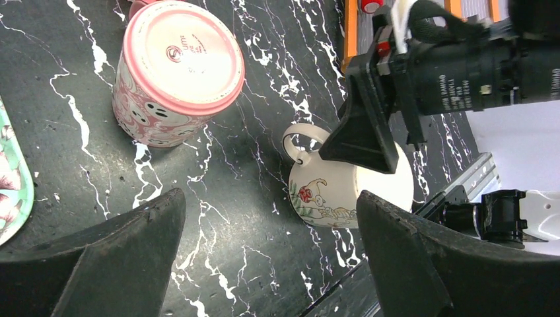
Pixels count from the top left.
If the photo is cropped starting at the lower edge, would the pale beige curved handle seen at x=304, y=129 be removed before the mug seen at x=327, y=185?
no
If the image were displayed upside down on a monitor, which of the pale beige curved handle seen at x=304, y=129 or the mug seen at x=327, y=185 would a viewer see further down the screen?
the pale beige curved handle
